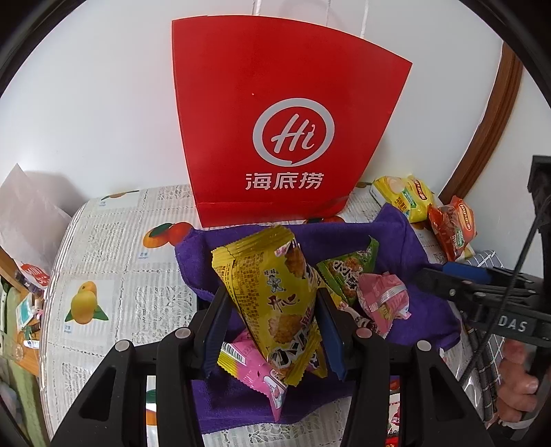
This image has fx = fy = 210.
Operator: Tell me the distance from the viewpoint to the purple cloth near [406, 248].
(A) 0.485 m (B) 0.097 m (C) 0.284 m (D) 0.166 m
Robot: C
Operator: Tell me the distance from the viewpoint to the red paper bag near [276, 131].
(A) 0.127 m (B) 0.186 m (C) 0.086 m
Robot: B
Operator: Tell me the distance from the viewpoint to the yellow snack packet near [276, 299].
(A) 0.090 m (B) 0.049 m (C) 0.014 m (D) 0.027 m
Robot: A
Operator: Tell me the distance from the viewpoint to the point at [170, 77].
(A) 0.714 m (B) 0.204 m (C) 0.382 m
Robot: B
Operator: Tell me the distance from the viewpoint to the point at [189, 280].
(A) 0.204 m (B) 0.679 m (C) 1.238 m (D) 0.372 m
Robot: A
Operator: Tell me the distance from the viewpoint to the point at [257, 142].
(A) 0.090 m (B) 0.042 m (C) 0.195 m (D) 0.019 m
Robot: C
